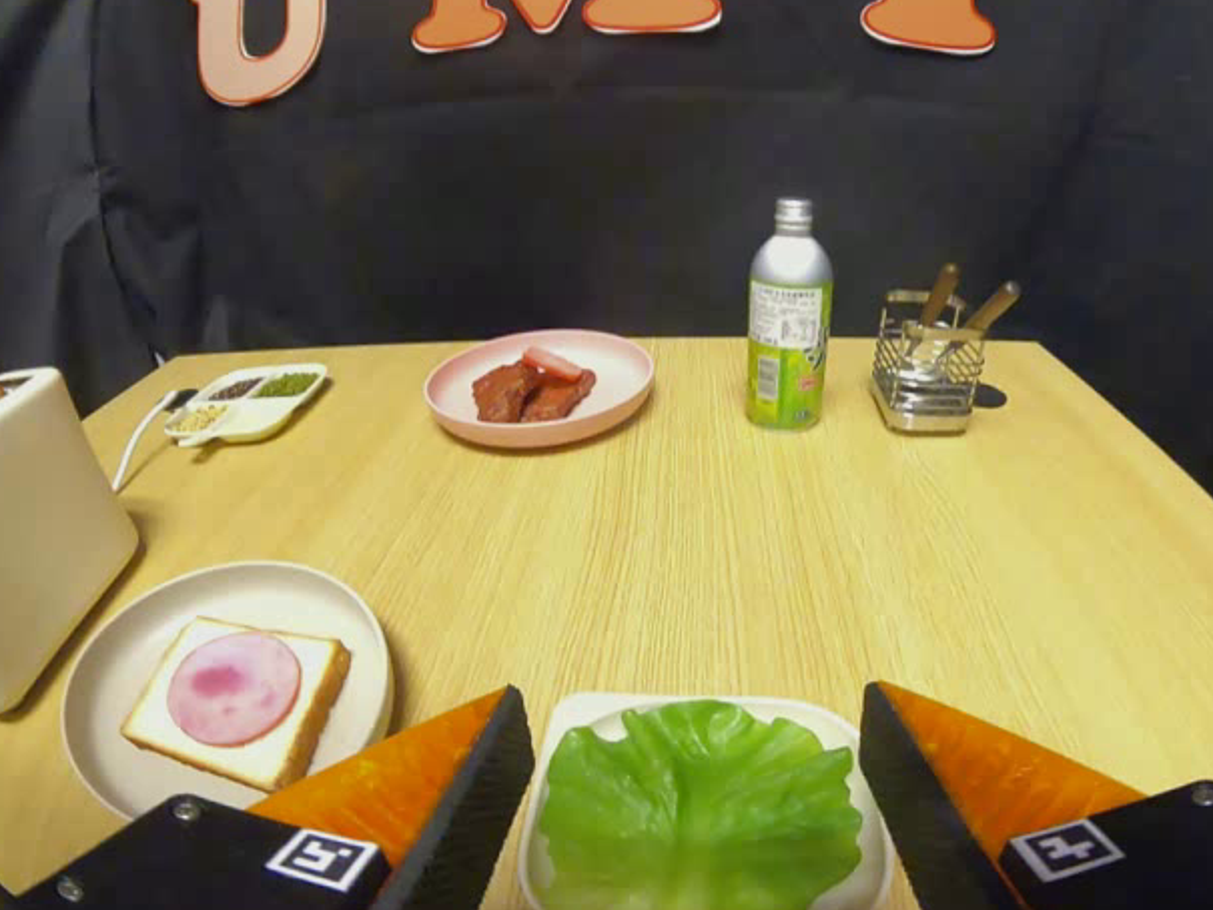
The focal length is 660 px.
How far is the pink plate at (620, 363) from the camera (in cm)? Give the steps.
True size: about 20.0 cm
Opposite edges: (427, 400), (652, 377)
Size in the image = sqrt((652 - 427)^2 + (400 - 377)^2) = 226 px
Depth = focal length * true size / size in the image = 660 * 20.0 / 226 = 58.4 cm
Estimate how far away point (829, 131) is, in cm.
63.6
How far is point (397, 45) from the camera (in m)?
0.598
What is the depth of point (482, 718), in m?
0.125
